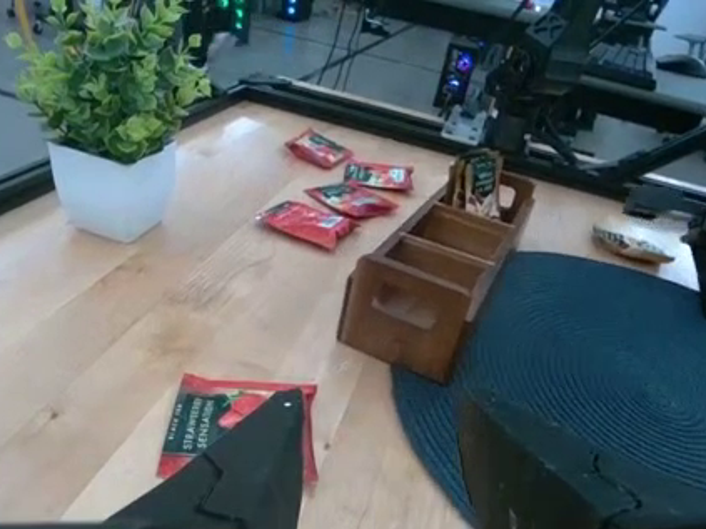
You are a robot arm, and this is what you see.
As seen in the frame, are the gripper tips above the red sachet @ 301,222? No.
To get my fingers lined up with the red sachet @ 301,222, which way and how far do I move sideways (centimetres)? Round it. 3 centimeters left.
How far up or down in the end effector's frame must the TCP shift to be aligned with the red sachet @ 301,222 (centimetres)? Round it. 4 centimeters down.
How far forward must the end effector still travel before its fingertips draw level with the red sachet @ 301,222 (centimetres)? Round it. About 36 centimeters.
